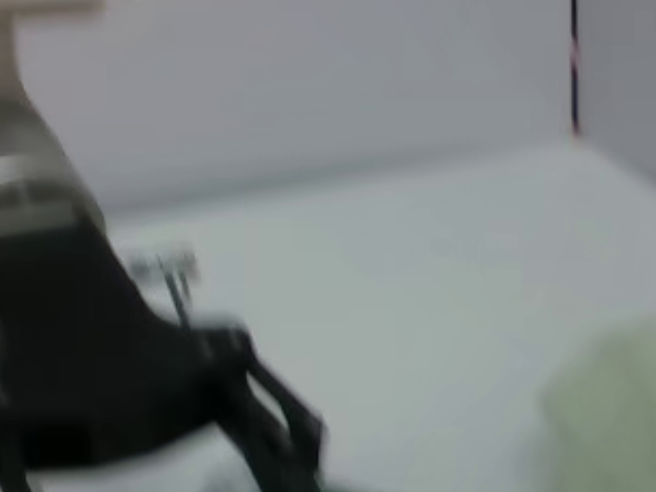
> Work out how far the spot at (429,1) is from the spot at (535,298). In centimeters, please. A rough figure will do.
That's roughly 28 cm.
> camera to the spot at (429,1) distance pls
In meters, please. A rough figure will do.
Close to 0.93 m.
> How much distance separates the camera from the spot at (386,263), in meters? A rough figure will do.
Close to 0.81 m.
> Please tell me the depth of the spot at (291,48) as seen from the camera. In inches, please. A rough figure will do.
36 in or so.
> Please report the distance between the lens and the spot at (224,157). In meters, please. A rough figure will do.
0.95 m from the camera.
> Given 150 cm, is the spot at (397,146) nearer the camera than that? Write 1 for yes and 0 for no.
1
